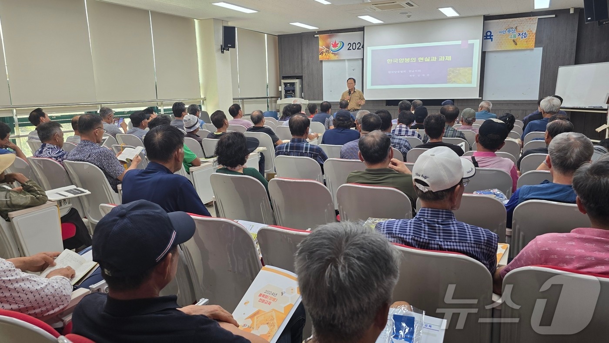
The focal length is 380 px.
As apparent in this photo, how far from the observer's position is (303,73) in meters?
13.5

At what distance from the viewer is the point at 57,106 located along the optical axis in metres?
7.68

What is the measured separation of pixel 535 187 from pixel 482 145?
1.18m

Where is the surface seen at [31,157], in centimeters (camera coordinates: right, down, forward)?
(-276, -14, 381)

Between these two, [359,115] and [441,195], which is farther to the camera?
[359,115]

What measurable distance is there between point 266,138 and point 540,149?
3.33 meters

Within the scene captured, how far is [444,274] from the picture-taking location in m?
1.39

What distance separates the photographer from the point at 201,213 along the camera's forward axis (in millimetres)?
2311

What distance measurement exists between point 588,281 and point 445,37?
36.3ft

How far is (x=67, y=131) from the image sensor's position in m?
8.03

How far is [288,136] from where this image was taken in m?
6.84

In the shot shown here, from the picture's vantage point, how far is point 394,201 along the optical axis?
2.35 metres

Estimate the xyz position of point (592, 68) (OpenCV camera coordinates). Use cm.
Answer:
(635, -226, 830)

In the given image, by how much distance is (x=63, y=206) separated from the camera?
115 inches

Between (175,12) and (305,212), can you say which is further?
(175,12)

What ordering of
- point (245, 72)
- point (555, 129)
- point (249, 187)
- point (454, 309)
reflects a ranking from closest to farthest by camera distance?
point (454, 309) → point (249, 187) → point (555, 129) → point (245, 72)

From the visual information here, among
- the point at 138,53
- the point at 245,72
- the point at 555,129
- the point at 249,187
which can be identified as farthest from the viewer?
the point at 245,72

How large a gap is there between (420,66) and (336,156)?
7867 millimetres

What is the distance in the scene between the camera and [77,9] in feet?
26.2

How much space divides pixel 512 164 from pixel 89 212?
3832mm

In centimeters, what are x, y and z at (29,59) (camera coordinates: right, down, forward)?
(-524, -213, 718)

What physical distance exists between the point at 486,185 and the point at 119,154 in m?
3.32

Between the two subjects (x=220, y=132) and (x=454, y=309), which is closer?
(x=454, y=309)
